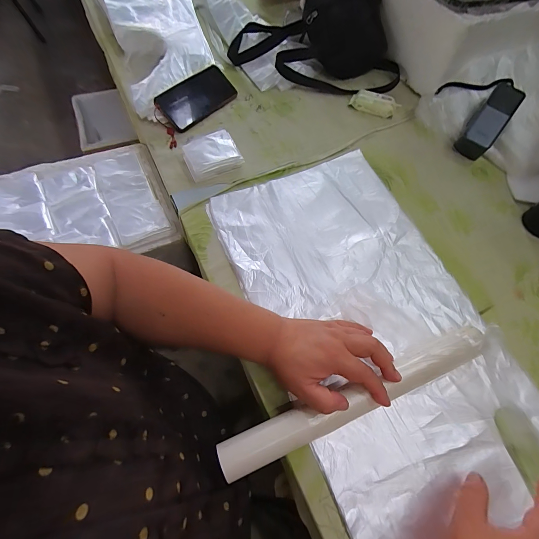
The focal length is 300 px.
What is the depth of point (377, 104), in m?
0.620
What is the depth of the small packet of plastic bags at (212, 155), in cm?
53.7
